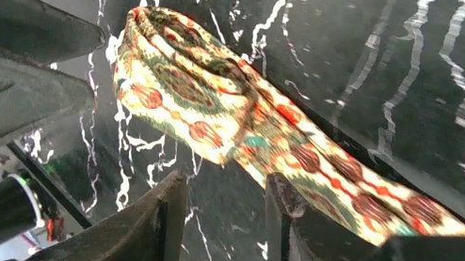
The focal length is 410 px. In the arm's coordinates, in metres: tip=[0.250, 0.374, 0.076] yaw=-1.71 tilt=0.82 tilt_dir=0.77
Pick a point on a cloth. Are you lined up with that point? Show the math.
Cloth: at (186, 84)
Going straight down, the gripper lands at: (299, 137)
Error right in the picture ≈ -0.044 m
Error up in the picture ≈ 0.023 m
Picture right, in the arm's axes = (cos(yaw), sin(yaw)) = (cos(-1.71), sin(-1.71)) = (-0.139, -0.990)
Picture up, in the arm's axes = (-sin(yaw), cos(yaw)) = (0.990, -0.139)
Move = error right × picture right + error up × picture up = -0.044 × (-0.139, -0.990) + 0.023 × (0.990, -0.139) = (0.029, 0.040) m
Target = tip + move = (0.250, 0.374) + (0.029, 0.040) = (0.279, 0.414) m
Distance to move = √(0.029² + 0.040²) = 0.049 m
Lined up (within 0.02 m)? 0.049 ≥ 0.02, so no
